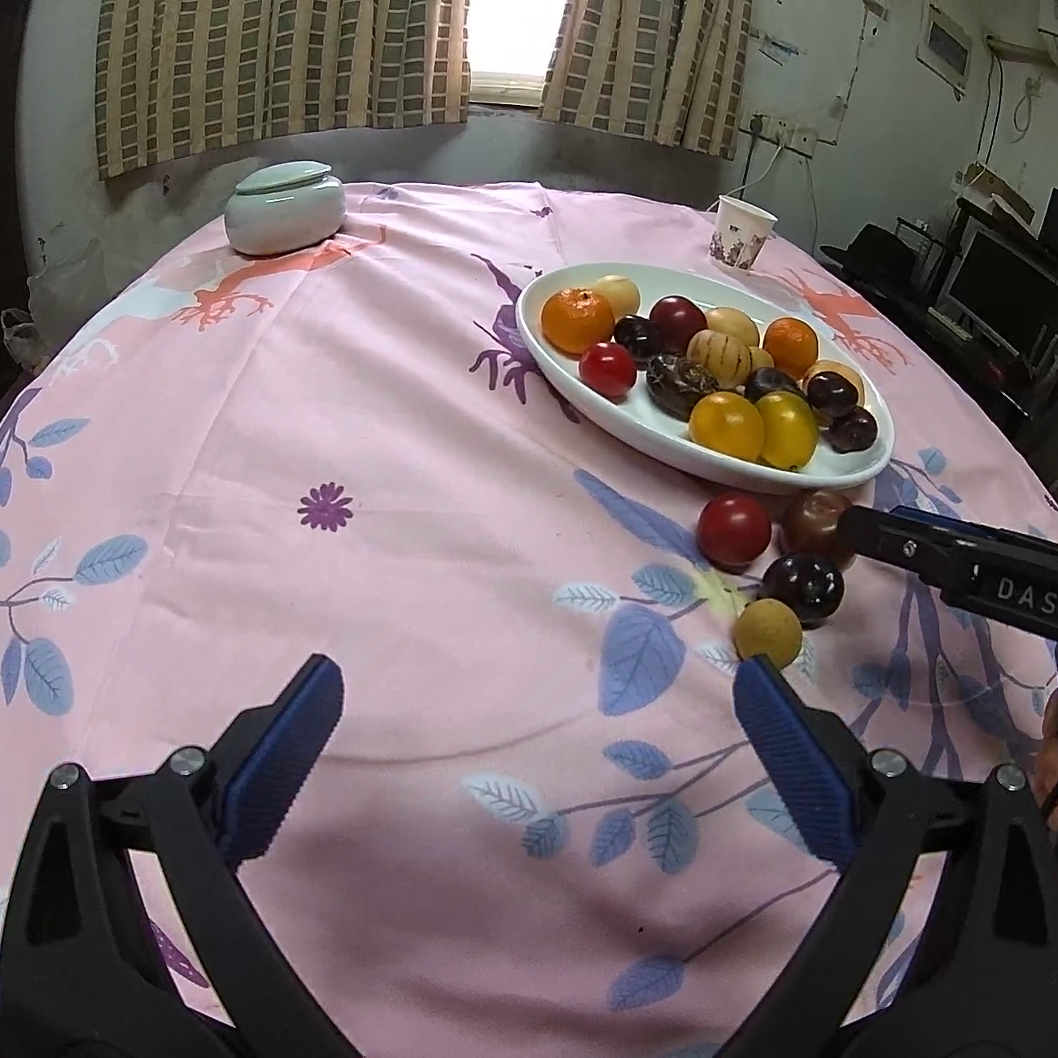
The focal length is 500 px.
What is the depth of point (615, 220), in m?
0.560
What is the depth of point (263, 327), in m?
0.302
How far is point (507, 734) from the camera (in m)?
0.149
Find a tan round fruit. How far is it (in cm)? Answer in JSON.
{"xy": [769, 630], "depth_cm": 16.2}
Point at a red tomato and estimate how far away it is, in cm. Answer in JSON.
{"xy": [606, 369], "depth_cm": 25.3}
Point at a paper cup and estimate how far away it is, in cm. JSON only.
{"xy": [741, 233], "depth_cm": 45.5}
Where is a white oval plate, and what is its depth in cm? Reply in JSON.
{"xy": [633, 420], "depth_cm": 21.2}
